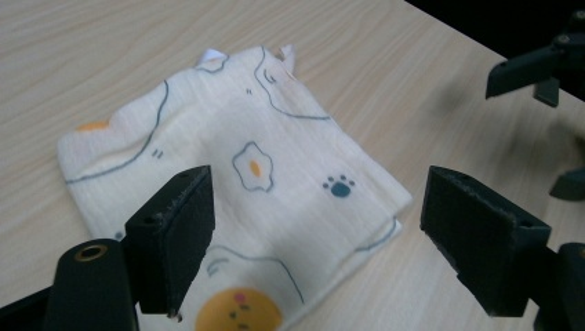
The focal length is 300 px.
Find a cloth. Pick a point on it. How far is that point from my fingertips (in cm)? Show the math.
Where the fingertips would meet: at (319, 182), depth ≈ 11.2 cm
Cloth: at (309, 200), depth ≈ 16.4 cm
Ahead = object depth - fingertip depth = 16.4 - 11.2 = 5.2 cm
Right of the fingertips ≈ -0.1 cm
Down from the fingertips ≈ 1.3 cm
Straight-line distance = √(ahead² + right² + down²) = √(5.2² + (-0.1)² + 1.3²) = 5.4 cm
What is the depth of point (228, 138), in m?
0.17
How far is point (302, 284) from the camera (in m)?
0.14
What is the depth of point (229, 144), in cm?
16.4
